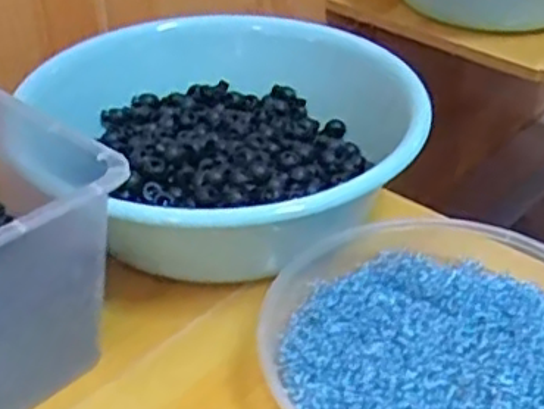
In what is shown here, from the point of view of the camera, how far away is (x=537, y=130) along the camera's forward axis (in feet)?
5.012

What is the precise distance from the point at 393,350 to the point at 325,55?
280mm

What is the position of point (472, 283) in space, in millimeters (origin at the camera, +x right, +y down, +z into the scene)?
(137, 54, 548)

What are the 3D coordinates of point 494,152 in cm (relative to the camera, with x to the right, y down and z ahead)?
(44.2, -10.4, 160.1)

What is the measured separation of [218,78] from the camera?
2.389 feet

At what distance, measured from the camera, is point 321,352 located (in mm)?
503

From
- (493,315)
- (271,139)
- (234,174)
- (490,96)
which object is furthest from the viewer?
(490,96)

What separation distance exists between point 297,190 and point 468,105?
3.320ft

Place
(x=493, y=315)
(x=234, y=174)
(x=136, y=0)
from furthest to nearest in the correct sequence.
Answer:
1. (x=136, y=0)
2. (x=234, y=174)
3. (x=493, y=315)

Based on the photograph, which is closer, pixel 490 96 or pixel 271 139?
pixel 271 139

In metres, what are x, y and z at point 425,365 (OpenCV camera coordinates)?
(0.094, 0.099, 0.495)

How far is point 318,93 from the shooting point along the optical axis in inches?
27.76

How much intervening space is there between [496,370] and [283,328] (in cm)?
13.6

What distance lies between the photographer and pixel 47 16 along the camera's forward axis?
0.722 metres

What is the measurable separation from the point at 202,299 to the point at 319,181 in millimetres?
122

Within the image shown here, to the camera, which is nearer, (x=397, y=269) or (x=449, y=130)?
(x=397, y=269)

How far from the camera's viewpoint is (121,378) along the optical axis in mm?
517

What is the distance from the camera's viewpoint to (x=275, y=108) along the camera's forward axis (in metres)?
0.706

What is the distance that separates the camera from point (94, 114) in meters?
0.683

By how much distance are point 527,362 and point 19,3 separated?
0.495 metres

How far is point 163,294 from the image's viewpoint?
1.887ft

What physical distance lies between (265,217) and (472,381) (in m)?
0.162

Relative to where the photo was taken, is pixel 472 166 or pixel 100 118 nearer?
pixel 100 118
